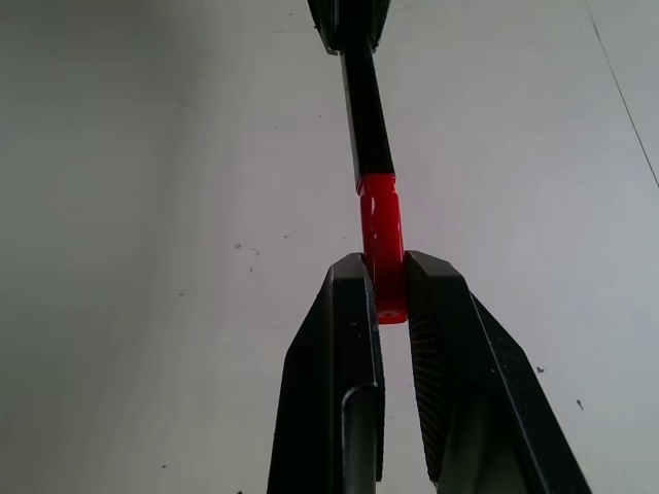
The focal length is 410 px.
[request] Quick one: the spot at pixel (372, 352) nearer the lens than the cap seen at (380, 241)?
1: No 2: Yes
[reply] 2
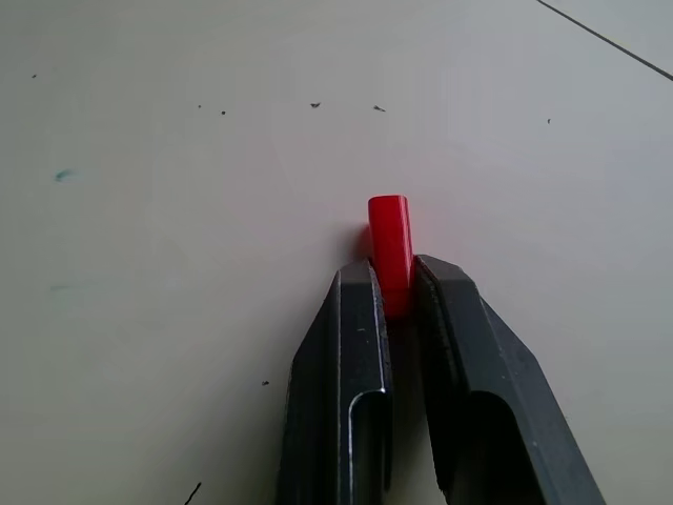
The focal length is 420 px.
[request] Quick one: the spot at pixel (538, 381) nearer the lens than the cap seen at (391, 254)?
1: No 2: Yes
[reply] 2
